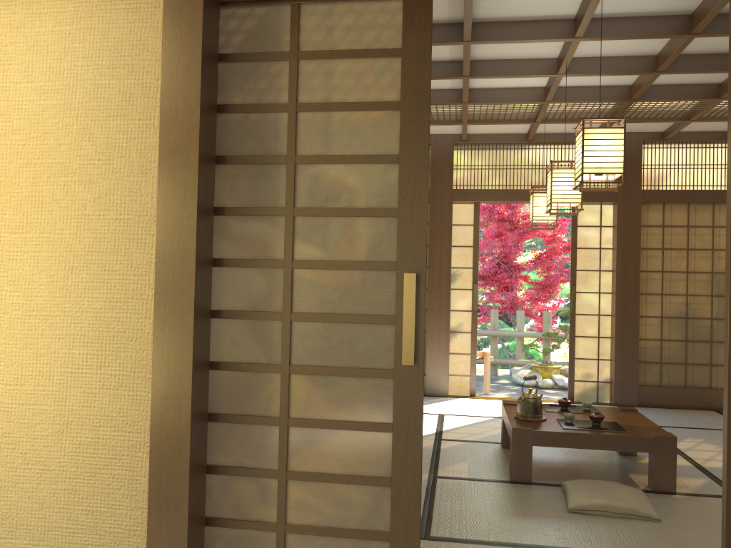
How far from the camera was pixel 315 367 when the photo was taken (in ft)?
7.06

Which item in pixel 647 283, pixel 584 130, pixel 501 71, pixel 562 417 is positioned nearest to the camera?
pixel 584 130

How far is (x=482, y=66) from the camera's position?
4960mm

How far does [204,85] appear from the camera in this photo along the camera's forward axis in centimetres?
208

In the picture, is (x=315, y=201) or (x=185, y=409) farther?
(x=315, y=201)

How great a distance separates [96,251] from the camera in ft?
7.04

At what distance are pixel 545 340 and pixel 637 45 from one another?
229 inches

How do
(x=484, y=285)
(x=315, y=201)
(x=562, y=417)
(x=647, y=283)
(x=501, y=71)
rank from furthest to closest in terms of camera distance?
(x=484, y=285), (x=647, y=283), (x=501, y=71), (x=562, y=417), (x=315, y=201)

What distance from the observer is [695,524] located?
3409mm

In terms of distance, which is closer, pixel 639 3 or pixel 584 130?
pixel 584 130

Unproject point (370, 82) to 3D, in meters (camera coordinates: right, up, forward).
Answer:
(0.02, 0.65, 2.15)

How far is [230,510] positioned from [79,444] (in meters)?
0.56

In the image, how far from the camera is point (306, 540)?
7.05 feet

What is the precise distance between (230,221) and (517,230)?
8.11 m

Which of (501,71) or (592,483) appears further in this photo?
(501,71)

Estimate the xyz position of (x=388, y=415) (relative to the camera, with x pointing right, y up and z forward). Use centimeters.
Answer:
(8, -47, 212)

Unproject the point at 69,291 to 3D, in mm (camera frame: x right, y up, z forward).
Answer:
(-1008, -60, 2156)

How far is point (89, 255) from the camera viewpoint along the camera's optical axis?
215 centimetres

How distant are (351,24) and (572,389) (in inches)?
233

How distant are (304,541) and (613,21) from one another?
371 cm

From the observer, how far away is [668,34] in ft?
13.4

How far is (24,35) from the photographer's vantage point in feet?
7.22

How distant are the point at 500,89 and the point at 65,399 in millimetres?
4633
